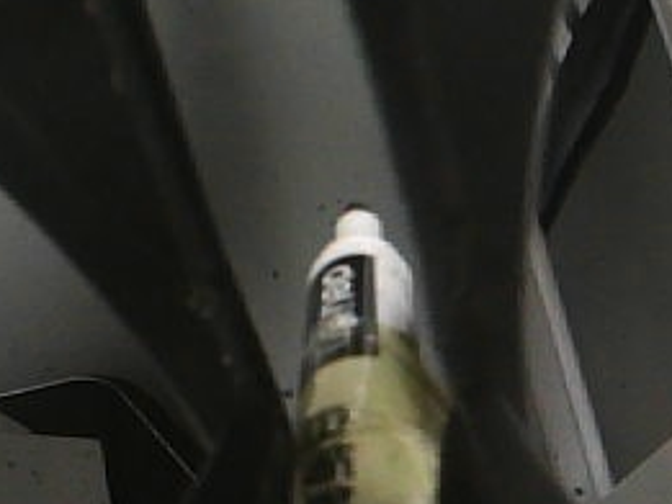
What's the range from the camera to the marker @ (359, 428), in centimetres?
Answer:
10.4
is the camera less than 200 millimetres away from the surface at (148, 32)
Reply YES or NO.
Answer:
YES.
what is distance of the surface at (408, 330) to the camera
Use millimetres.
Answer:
120
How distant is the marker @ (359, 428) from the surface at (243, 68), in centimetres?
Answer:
116.5
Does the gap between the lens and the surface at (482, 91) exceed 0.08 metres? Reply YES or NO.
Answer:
YES.
